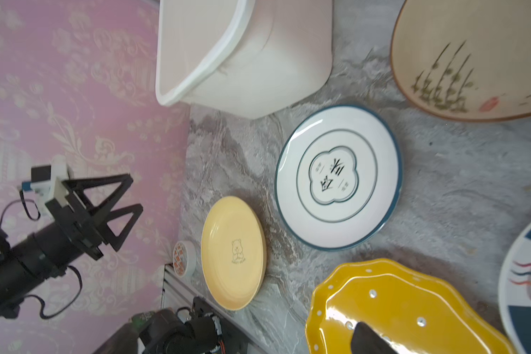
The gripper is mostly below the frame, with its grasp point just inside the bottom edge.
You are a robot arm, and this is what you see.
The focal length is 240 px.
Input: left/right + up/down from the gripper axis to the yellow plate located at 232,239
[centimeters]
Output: It's 2.1 cm left and 19.8 cm down.
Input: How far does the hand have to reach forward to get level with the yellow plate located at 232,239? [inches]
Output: Something like 13.8 in.
